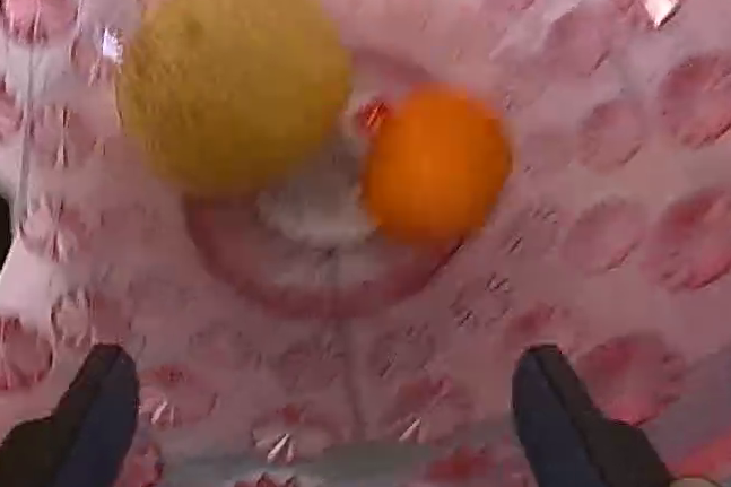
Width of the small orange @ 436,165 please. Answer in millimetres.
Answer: 41 mm
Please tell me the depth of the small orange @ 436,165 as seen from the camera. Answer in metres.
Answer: 0.173 m
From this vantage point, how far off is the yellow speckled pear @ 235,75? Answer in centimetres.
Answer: 16.6 cm
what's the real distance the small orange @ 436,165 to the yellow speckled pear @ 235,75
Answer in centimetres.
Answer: 5.5 cm
